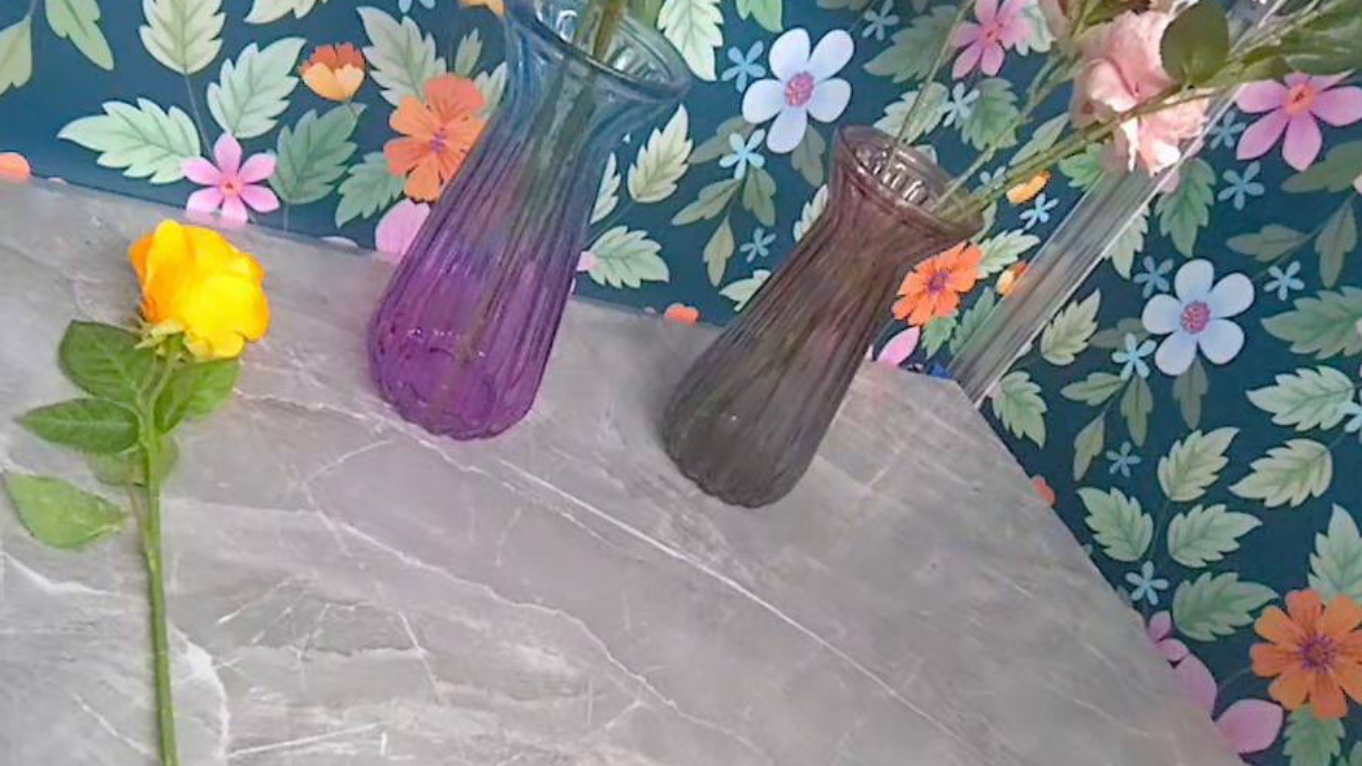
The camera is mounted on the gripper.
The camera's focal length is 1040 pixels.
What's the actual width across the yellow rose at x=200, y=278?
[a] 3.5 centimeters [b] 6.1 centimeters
b
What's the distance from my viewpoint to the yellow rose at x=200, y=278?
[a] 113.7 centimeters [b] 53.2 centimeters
b
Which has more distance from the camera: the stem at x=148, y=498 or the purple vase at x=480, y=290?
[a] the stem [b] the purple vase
b
